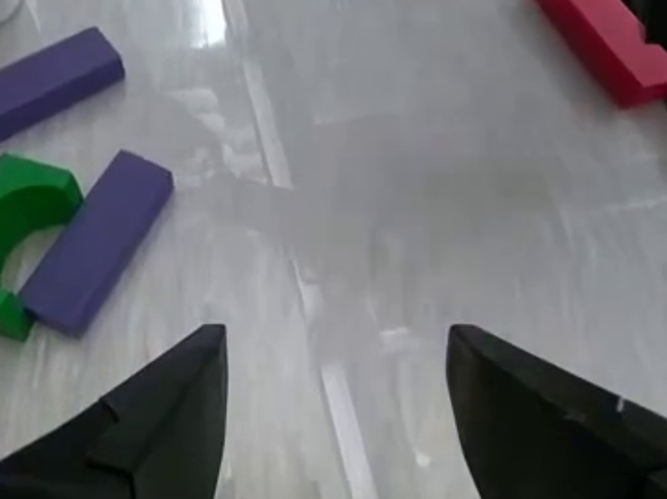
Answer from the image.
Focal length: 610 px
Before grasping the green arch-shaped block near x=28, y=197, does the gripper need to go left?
Yes.
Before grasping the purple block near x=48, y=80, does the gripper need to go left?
Yes.
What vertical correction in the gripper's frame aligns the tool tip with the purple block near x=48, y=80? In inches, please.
1.3 inches up.
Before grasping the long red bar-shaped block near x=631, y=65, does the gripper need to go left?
No.
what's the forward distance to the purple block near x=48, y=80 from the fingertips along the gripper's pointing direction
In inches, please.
7.2 inches.
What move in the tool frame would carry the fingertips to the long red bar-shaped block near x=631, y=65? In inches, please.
6.3 inches to the right, 1.6 inches up, 8.2 inches forward.
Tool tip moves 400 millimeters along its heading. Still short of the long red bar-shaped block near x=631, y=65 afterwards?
No.
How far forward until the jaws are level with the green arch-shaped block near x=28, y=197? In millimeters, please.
124 millimeters.
